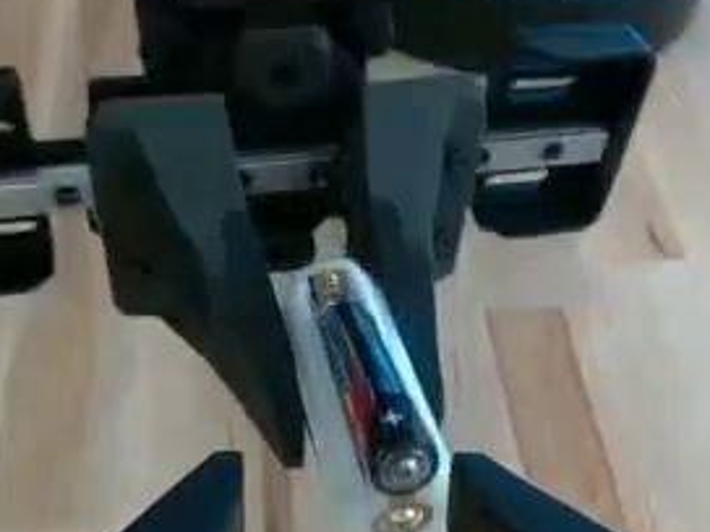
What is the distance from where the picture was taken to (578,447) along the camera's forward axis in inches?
11.38

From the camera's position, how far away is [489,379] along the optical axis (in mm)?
304

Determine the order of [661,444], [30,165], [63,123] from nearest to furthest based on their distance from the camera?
1. [30,165]
2. [661,444]
3. [63,123]

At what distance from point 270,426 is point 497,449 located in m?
0.151

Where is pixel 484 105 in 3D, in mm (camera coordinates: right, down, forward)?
(29, -36, 200)

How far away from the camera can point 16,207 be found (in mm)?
202

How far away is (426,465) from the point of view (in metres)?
0.122

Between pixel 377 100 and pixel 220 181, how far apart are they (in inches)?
1.62

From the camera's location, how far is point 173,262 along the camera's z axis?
0.175 m

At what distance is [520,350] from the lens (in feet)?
1.031

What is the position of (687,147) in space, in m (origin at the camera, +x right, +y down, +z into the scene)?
(0.147, -0.051, 0.394)

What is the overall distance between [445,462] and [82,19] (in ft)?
1.237

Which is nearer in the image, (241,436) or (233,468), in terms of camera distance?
(233,468)

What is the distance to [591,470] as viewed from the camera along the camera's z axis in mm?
283

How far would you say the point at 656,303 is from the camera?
33.3 cm

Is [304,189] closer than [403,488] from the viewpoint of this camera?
No

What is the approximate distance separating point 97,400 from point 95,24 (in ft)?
0.741

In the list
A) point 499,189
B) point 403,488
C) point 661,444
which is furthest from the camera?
point 661,444

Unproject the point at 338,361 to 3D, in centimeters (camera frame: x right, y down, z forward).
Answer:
(-0.3, 1.6, 13.9)

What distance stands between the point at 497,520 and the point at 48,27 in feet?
1.342

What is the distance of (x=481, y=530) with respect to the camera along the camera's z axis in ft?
0.292

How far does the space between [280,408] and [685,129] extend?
311 mm
